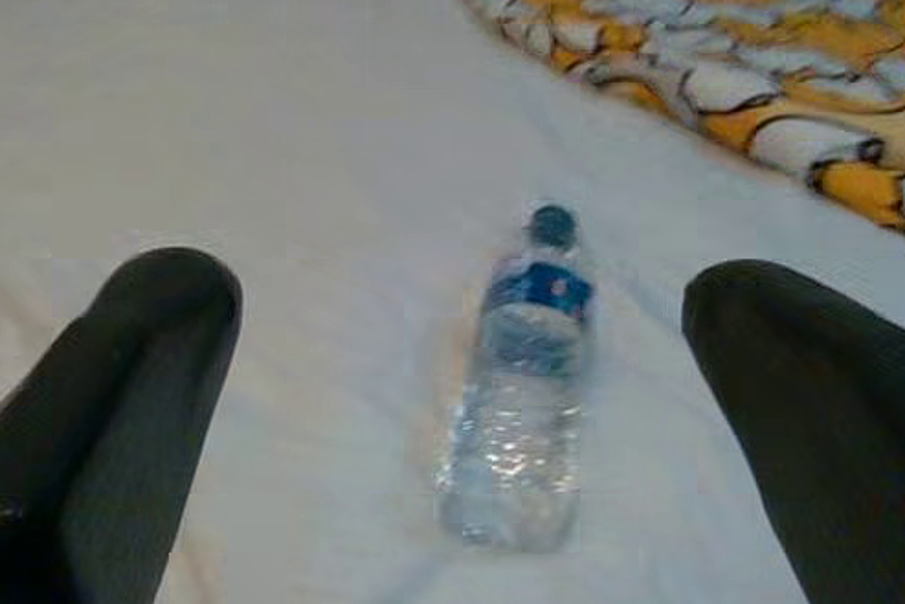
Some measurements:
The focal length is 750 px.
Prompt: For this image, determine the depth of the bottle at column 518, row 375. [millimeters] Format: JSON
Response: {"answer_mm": 391}

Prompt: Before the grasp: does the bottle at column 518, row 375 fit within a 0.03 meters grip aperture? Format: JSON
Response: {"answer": false}

